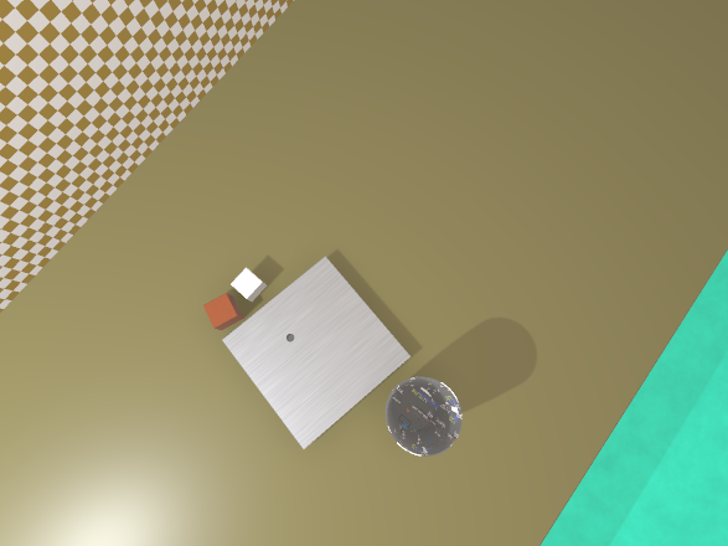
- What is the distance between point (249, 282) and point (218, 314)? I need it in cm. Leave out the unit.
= 5.3
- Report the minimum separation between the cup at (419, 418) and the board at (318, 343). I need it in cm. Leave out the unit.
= 1.6
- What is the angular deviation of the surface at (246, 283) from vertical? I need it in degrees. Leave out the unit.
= 90
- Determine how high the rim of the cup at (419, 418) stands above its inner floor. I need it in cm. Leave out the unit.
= 9.2
